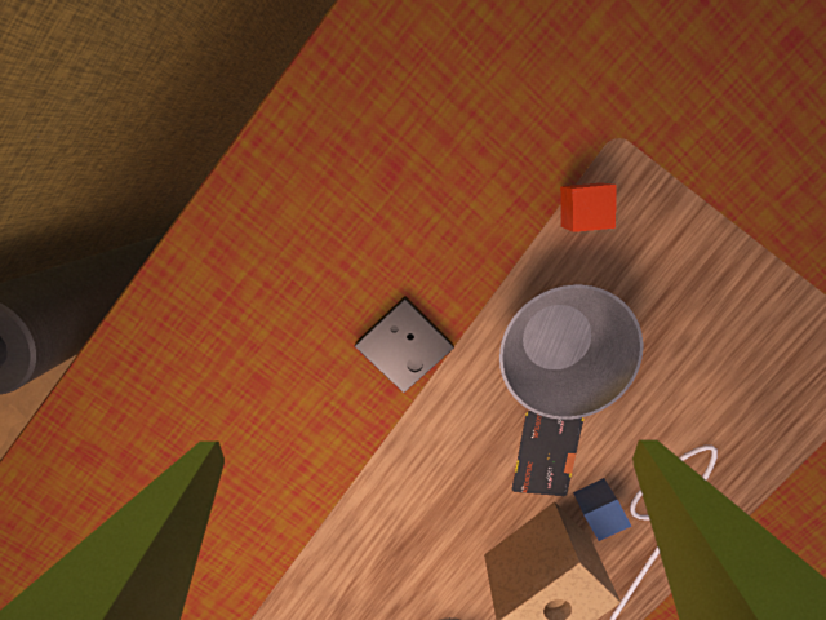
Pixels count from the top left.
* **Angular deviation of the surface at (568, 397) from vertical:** 31 degrees
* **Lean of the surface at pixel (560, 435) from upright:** 90 degrees
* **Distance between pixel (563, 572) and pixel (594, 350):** 7.3 inches
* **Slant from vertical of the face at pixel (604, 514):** 89 degrees
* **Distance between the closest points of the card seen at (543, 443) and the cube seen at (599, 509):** 0.2 inches
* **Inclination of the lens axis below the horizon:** 74 degrees
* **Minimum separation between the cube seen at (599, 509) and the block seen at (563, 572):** 0.5 inches
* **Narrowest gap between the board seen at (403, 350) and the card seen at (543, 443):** 3.8 inches
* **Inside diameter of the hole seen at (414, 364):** 0.6 inches
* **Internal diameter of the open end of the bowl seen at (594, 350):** 4.3 inches
